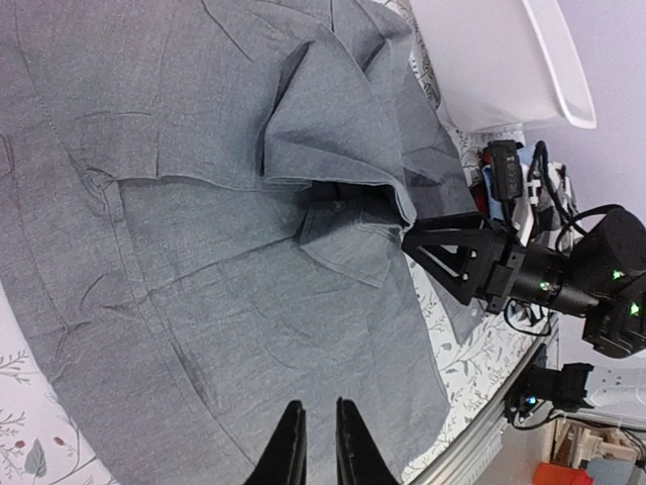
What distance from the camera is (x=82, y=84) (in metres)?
0.18

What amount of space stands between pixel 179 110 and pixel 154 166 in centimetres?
4.6

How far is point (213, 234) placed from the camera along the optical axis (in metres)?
0.23

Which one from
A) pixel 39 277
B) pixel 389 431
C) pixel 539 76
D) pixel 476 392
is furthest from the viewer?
pixel 476 392

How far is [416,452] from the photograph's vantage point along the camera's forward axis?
337mm

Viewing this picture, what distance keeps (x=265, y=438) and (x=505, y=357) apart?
0.43 meters

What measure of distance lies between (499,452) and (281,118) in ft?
2.15

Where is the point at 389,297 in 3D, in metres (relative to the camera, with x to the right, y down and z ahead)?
(0.068, 0.059, 0.332)

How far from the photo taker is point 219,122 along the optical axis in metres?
0.24

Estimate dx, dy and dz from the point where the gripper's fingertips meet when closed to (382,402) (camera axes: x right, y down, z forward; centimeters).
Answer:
(6.2, 11.4, 22.4)

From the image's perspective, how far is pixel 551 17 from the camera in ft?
1.30

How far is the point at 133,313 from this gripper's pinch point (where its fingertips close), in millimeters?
159

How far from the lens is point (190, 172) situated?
0.736 ft

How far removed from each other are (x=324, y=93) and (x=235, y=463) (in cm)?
31.4

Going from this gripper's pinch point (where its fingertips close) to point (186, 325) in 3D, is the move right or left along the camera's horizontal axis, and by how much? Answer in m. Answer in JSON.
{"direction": "left", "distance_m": 0.091}

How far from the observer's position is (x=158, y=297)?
20.8cm

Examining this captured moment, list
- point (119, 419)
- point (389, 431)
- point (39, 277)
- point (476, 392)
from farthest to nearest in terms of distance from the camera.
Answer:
point (476, 392) → point (389, 431) → point (119, 419) → point (39, 277)

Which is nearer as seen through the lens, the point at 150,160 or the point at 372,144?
the point at 150,160

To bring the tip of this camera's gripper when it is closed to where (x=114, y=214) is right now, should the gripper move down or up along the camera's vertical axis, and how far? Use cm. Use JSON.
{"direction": "up", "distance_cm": 6.7}

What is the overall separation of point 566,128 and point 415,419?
0.63m

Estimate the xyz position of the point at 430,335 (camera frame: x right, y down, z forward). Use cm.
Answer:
(12.8, 11.3, 37.4)

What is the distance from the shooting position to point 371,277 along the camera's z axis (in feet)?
1.04

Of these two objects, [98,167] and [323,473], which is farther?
[323,473]

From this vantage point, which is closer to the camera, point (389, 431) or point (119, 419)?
point (119, 419)

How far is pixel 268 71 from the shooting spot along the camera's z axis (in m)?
0.27

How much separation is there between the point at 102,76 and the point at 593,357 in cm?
99.7

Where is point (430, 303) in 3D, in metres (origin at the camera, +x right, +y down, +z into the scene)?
(0.126, 0.075, 0.375)
